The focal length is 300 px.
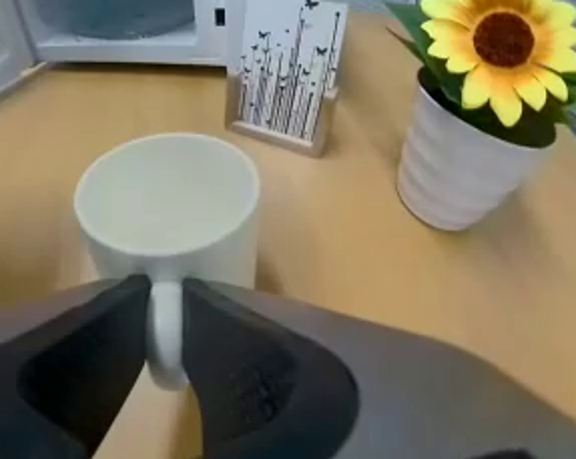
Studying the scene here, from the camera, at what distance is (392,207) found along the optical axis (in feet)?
0.862

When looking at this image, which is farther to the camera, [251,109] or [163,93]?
[163,93]

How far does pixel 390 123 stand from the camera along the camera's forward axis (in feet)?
1.092

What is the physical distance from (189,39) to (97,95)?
148 mm

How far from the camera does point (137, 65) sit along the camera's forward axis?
36.3 centimetres

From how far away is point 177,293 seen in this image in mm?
113

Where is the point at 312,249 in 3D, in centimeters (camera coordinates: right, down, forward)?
(1.7, 1.4, 23.1)

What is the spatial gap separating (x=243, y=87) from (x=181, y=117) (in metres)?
0.083

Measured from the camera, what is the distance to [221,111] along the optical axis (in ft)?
1.023

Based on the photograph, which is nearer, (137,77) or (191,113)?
(191,113)

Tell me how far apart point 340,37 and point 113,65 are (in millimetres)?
348

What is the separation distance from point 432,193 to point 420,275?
5.7cm

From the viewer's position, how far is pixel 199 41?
311 millimetres

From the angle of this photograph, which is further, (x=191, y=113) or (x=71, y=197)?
(x=191, y=113)

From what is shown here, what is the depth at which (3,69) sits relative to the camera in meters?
0.259

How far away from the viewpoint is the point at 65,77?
1.073 ft

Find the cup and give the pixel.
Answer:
(167, 197)

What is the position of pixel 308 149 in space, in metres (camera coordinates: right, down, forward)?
(0.020, -0.072, 0.282)
